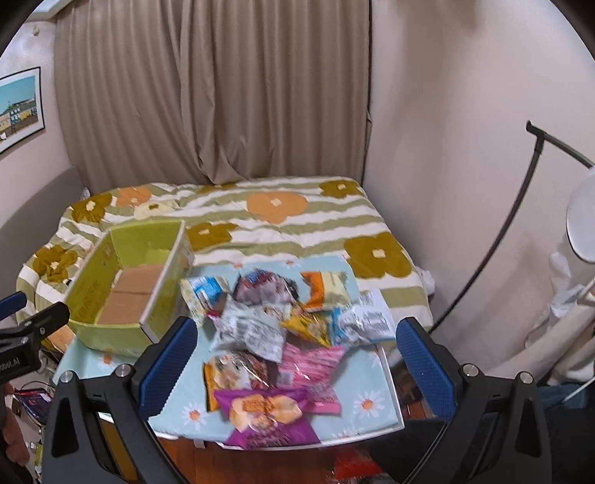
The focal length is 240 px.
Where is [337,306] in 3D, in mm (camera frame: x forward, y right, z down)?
(370, 66, 104)

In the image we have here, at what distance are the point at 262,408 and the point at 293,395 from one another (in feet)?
0.130

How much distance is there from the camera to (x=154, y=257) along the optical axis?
1.690 feet

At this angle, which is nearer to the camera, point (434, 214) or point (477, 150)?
point (477, 150)

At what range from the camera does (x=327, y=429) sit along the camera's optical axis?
23.8cm

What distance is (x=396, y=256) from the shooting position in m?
0.751

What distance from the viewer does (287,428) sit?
0.206 m

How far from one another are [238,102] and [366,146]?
2.523 ft

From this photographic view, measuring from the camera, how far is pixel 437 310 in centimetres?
75.3

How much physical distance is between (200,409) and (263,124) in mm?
1287

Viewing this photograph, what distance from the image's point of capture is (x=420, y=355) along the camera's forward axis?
85mm

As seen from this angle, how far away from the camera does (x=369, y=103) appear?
3.704ft

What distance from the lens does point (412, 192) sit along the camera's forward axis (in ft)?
2.956

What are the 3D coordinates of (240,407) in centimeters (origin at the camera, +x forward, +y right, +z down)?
(21.2, -6.4, 18.5)

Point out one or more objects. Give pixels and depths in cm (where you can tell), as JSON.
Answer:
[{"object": "black curved stand", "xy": [500, 236]}, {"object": "light blue daisy cloth", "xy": [371, 377], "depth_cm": 30.1}, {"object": "empty green cardboard box", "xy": [133, 282], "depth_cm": 46.5}]

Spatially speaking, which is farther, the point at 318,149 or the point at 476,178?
the point at 318,149

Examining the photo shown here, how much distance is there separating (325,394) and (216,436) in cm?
16.4
